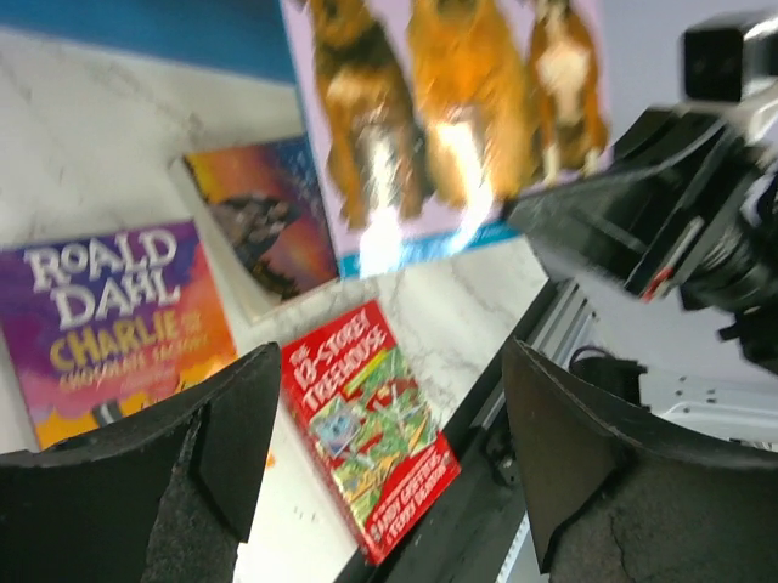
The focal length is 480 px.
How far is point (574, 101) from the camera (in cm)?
23.3
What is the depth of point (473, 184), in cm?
22.9
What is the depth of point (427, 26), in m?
0.214
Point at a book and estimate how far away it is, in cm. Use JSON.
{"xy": [382, 454], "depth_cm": 42.6}
